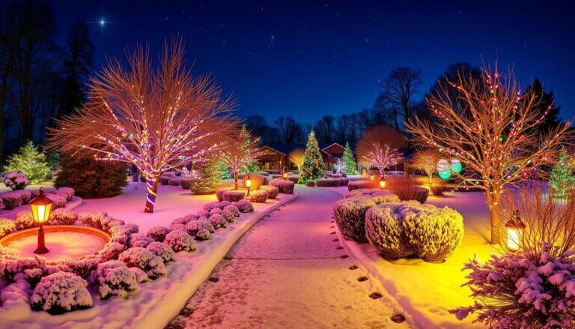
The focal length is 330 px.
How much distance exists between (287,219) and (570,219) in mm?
9200

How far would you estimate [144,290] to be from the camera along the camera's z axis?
15.4 ft

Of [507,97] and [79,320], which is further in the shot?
[507,97]

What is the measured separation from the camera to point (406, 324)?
4.09 metres

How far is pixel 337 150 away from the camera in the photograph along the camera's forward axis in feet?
198

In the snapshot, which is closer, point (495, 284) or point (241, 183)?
point (495, 284)

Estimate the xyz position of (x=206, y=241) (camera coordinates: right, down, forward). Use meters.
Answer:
(-1.91, 1.82, 7.80)

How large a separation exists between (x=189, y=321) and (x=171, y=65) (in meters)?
10.4

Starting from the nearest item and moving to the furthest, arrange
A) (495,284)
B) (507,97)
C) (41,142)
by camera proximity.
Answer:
1. (495,284)
2. (507,97)
3. (41,142)

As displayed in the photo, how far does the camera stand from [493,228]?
23.8 ft

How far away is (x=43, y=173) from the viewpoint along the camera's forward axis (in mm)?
23406

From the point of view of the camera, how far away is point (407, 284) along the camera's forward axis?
5121 mm

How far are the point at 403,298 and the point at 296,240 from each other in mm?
4424

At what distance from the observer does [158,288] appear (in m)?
4.79

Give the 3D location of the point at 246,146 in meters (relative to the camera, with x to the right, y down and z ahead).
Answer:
(-3.26, -1.44, 26.50)

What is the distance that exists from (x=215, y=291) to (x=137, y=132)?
9.69 metres

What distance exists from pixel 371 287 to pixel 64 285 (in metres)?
4.28

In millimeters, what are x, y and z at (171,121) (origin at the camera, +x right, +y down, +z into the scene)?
(-4374, -1614, 12539)

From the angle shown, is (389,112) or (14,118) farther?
(389,112)

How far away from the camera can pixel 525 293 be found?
9.55ft

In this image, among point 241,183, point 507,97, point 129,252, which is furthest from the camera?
point 241,183

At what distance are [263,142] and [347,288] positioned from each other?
216 feet

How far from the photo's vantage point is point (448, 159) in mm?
9578
